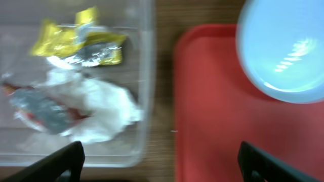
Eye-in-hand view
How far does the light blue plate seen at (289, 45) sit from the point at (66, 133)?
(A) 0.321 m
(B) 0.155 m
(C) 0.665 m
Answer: (A) 0.321 m
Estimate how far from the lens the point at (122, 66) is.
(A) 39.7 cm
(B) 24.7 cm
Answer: (B) 24.7 cm
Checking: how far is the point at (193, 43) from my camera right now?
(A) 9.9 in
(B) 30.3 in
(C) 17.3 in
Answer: (A) 9.9 in
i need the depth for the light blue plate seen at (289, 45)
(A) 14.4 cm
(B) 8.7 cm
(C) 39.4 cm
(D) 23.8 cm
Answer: (D) 23.8 cm
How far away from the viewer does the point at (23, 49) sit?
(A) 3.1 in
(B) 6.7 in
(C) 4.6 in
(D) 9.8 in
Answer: (D) 9.8 in
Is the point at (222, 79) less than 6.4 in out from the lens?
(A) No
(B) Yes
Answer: (A) No
